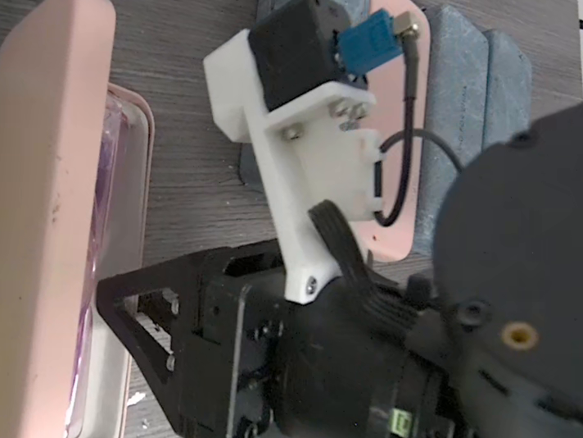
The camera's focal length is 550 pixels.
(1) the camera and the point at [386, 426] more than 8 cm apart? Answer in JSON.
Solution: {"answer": true}
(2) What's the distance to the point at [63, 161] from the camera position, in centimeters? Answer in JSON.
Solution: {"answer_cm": 15.4}
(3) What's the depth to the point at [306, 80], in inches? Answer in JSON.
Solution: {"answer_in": 7.3}
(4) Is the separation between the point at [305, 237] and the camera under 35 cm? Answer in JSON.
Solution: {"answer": true}
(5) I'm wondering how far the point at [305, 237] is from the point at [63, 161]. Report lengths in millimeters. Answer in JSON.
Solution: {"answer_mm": 79}
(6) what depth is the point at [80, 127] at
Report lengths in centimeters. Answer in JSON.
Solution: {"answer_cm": 16.0}
